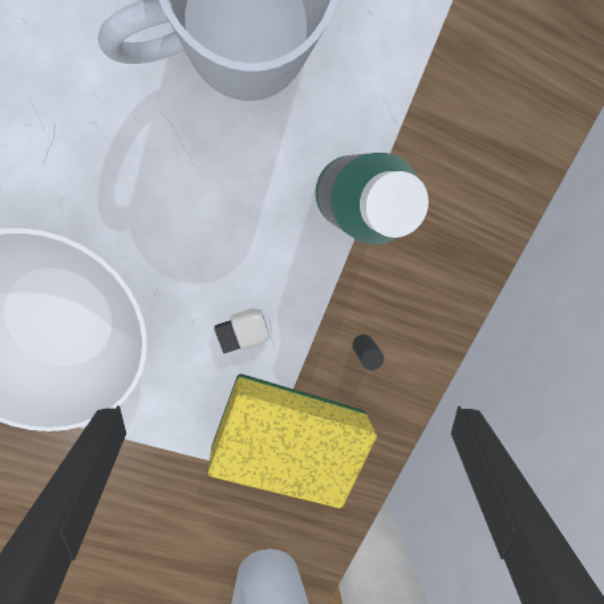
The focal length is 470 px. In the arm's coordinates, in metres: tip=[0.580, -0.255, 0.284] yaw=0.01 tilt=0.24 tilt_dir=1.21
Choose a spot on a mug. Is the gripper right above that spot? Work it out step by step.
Mug: pixel (228, 29)
Spot straight below the gripper: (262, 263)
Offset right in the picture ≈ -0.019 m
Offset up in the picture ≈ 0.140 m
Picture right, in the arm's axes = (cos(yaw), sin(yaw)) = (cos(0.01), sin(0.01)) = (1.000, 0.010)
Picture up, in the arm's axes = (-sin(yaw), cos(yaw)) = (-0.010, 1.000)
Move = offset right × picture right + offset up × picture up = -0.019 × (1.000, 0.010) + 0.140 × (-0.010, 1.000) = (-0.020, 0.140) m
Target = tip + move = (0.580, -0.255) + (-0.020, 0.140) = (0.560, -0.115) m
Distance to move = √((-0.020)² + 0.140²) = 0.141 m
Lined up (within 0.02 m)? 0.141 ≥ 0.02, so no
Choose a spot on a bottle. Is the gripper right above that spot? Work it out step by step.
Bottle: pixel (372, 197)
Spot straight below the gripper: (262, 263)
Offset right in the picture ≈ 0.048 m
Offset up in the picture ≈ 0.052 m
Picture right, in the arm's axes = (cos(yaw), sin(yaw)) = (cos(0.01), sin(0.01)) = (1.000, 0.010)
Picture up, in the arm's axes = (-sin(yaw), cos(yaw)) = (-0.010, 1.000)
Move = offset right × picture right + offset up × picture up = 0.048 × (1.000, 0.010) + 0.052 × (-0.010, 1.000) = (0.047, 0.052) m
Target = tip + move = (0.580, -0.255) + (0.047, 0.052) = (0.627, -0.203) m
Distance to move = √(0.047² + 0.052²) = 0.070 m
Lined up (within 0.02 m)? 0.070 ≥ 0.02, so no
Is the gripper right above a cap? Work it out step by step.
Cap: pixel (368, 352)
Spot straight below the gripper: (262, 263)
Offset right in the picture ≈ 0.072 m
Offset up in the picture ≈ -0.059 m
Picture right, in the arm's axes = (cos(yaw), sin(yaw)) = (cos(0.01), sin(0.01)) = (1.000, 0.010)
Picture up, in the arm's axes = (-sin(yaw), cos(yaw)) = (-0.010, 1.000)
Move = offset right × picture right + offset up × picture up = 0.072 × (1.000, 0.010) + (-0.059) × (-0.010, 1.000) = (0.073, -0.058) m
Target = tip + move = (0.580, -0.255) + (0.073, -0.058) = (0.653, -0.313) m
Distance to move = √(0.073² + (-0.058)²) = 0.093 m
Lined up (within 0.02 m)? 0.093 ≥ 0.02, so no
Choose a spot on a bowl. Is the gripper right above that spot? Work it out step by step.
Bowl: pixel (32, 328)
Spot straight below the gripper: (262, 263)
Offset right in the picture ≈ -0.161 m
Offset up in the picture ≈ -0.044 m
Picture right, in the arm's axes = (cos(yaw), sin(yaw)) = (cos(0.01), sin(0.01)) = (1.000, 0.010)
Picture up, in the arm's axes = (-sin(yaw), cos(yaw)) = (-0.010, 1.000)
Move = offset right × picture right + offset up × picture up = -0.161 × (1.000, 0.010) + (-0.044) × (-0.010, 1.000) = (-0.161, -0.046) m
Target = tip + move = (0.580, -0.255) + (-0.161, -0.046) = (0.419, -0.301) m
Distance to move = √((-0.161)² + (-0.046)²) = 0.167 m
Lined up (within 0.02 m)? 0.167 ≥ 0.02, so no
